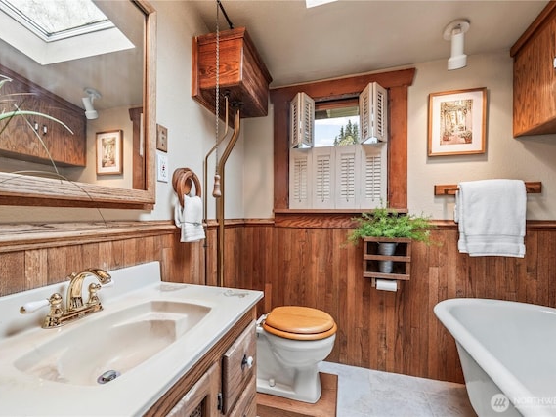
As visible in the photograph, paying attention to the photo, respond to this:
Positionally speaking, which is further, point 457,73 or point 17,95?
point 457,73

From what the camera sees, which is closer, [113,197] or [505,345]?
[113,197]

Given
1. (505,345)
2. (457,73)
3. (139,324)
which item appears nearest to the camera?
(139,324)

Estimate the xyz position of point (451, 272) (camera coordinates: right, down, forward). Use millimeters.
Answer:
(1158, 432, 1782)

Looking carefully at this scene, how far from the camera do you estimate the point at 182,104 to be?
1296 mm

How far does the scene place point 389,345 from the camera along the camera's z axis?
72.7 inches

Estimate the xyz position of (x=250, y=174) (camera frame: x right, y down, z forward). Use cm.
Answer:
(-23, -28, 215)

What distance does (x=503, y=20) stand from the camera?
1466 millimetres

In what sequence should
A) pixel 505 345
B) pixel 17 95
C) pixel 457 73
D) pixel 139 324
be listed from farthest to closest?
pixel 457 73 → pixel 505 345 → pixel 139 324 → pixel 17 95

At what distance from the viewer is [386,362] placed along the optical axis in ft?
6.06

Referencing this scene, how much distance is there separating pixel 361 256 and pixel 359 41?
1409 mm

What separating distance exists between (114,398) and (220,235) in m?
1.14

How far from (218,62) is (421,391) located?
2.30m

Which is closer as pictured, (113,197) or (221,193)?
(113,197)

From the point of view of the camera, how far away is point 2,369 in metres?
0.45

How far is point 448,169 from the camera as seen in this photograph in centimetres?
181

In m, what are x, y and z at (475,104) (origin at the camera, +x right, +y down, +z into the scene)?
(1.30, -0.68, 1.77)

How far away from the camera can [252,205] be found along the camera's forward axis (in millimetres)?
2139

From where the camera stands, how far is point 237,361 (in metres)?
0.74

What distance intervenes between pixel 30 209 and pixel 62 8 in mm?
582

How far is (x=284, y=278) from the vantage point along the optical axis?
2.05 meters

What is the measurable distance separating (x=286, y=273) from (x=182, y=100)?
142 centimetres

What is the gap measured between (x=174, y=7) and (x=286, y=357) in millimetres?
1871
